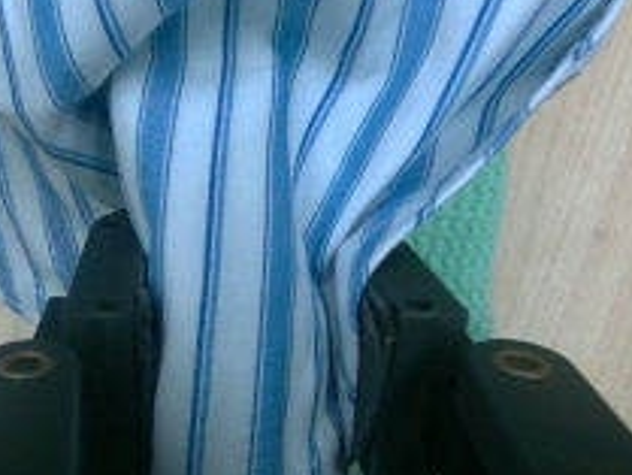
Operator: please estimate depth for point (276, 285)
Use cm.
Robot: 8 centimetres.
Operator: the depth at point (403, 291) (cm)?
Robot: 9 centimetres.
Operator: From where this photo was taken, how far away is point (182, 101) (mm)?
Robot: 86 millimetres.
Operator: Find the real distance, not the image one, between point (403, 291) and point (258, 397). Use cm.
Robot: 2 centimetres.
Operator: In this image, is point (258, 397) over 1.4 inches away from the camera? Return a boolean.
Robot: True
